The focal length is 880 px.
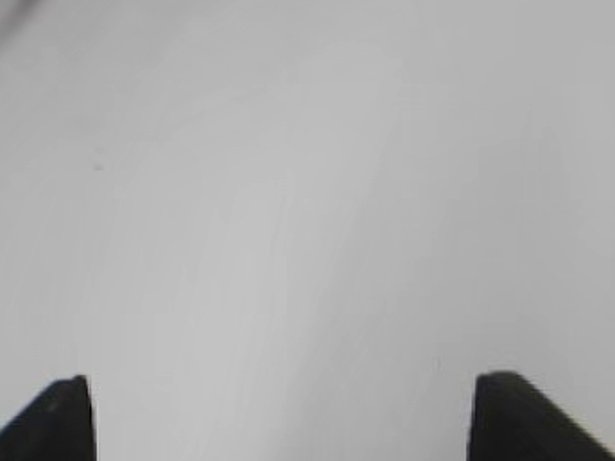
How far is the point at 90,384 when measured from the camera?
1.140 feet

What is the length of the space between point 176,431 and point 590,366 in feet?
0.549

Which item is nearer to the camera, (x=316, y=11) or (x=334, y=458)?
(x=334, y=458)

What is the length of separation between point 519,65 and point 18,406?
0.280 meters

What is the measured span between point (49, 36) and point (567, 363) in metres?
0.289

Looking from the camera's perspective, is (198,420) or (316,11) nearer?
(198,420)

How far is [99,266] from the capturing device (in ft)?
1.230

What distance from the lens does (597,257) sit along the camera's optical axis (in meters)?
0.382

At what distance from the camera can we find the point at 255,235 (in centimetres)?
38.5

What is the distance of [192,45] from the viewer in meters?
0.439

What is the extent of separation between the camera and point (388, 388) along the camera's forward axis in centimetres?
35.0

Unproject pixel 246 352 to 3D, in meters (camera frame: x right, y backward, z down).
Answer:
(-0.025, -0.357, 0.050)

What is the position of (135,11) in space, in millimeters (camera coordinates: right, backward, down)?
(-87, -449, -111)

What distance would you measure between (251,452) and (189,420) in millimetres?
28

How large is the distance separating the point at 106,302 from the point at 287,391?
3.36 inches

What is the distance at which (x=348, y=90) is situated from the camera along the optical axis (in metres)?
0.427

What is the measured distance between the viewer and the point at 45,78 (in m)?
0.426

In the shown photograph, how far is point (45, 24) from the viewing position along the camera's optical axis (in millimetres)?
443

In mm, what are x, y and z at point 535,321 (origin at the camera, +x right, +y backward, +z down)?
(94, -366, 38)

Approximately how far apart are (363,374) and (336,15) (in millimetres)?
194
